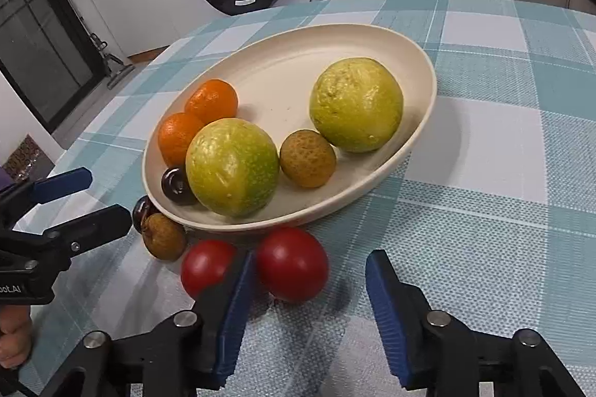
How broad is the red tomato at (293, 264)?
=> 1.3 inches
Would the yellow-green fruit at (230, 157) make it through a 3 inches-wide passage? Answer yes or no.
=> yes
distance from camera to the yellow-green fruit at (230, 157)?
=> 5.6 inches
